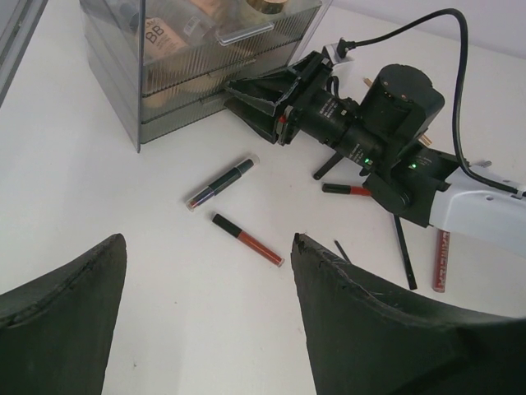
how far is the hand from the lip tube at (248, 239) at the finger tips
Round it. Answer in a sentence. From the end effector fingertips to the lip tube at (248, 239) it is 12 in.
